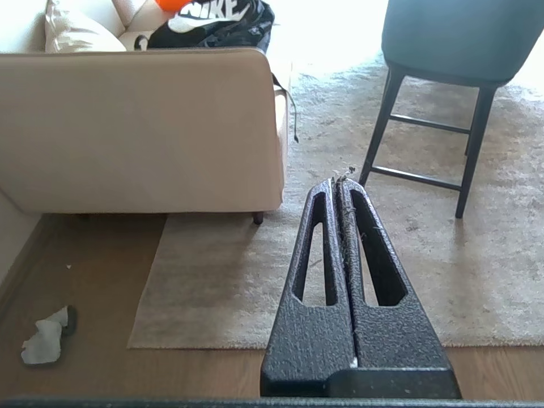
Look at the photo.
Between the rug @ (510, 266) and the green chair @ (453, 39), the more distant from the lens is the rug.
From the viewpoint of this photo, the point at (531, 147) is 147.0 cm away.
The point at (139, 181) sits 111.0 cm from the camera.
